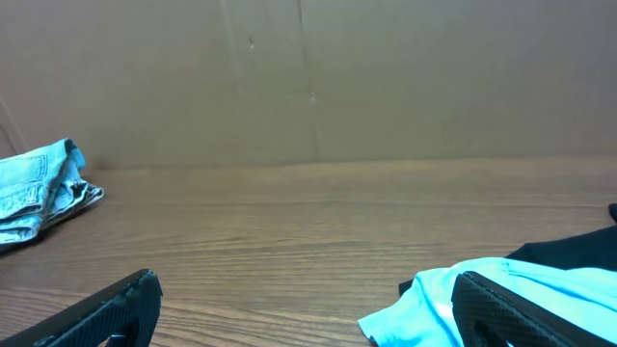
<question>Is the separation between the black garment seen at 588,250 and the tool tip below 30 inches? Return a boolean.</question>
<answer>True</answer>
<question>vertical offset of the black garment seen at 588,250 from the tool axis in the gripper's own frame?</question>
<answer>Down by 5.4 inches</answer>
